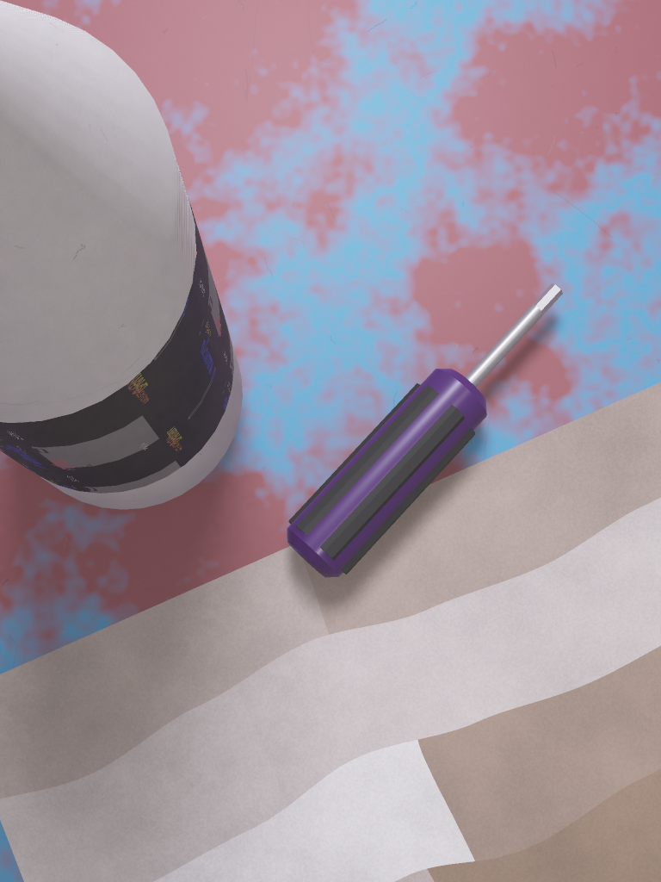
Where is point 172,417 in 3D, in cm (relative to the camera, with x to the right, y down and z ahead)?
(-4.0, -0.6, 33.3)

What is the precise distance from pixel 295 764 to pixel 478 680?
6.3cm

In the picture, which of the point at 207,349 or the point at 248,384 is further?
the point at 248,384

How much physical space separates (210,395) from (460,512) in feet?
0.352

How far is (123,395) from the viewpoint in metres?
0.286

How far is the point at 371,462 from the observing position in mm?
406

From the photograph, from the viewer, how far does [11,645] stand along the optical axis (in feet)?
1.376

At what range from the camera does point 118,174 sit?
0.232 meters

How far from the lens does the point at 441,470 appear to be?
0.415 meters

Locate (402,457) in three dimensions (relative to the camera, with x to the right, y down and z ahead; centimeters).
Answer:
(2.2, 0.5, 40.6)

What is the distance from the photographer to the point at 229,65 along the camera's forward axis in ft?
1.487

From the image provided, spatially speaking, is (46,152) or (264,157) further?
(264,157)

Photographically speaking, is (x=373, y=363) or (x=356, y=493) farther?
(x=373, y=363)

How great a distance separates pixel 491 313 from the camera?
0.438m

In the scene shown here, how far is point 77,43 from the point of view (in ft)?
0.776

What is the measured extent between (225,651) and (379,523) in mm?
65

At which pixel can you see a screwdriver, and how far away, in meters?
(399,459), 0.406 meters

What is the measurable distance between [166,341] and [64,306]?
4.9 cm
